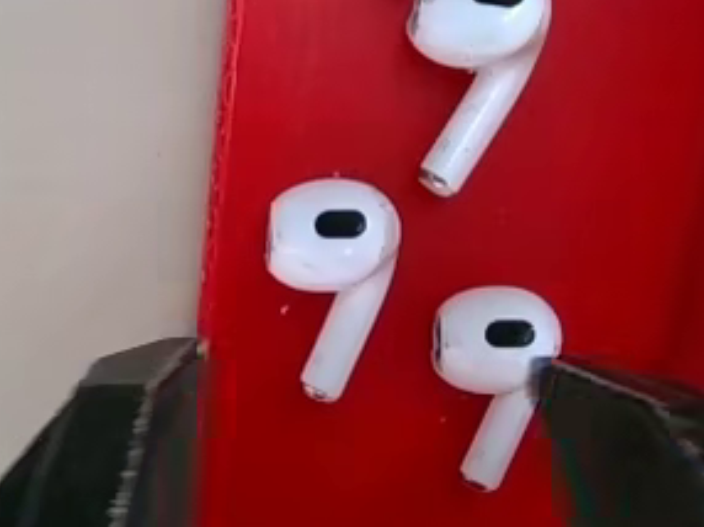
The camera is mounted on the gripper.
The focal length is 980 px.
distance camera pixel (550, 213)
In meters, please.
0.142 meters
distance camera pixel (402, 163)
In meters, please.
0.137 meters
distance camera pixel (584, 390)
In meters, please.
0.101 meters
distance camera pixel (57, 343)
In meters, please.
0.137 meters
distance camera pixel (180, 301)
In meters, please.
0.138 meters
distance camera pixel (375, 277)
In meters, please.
0.132 meters
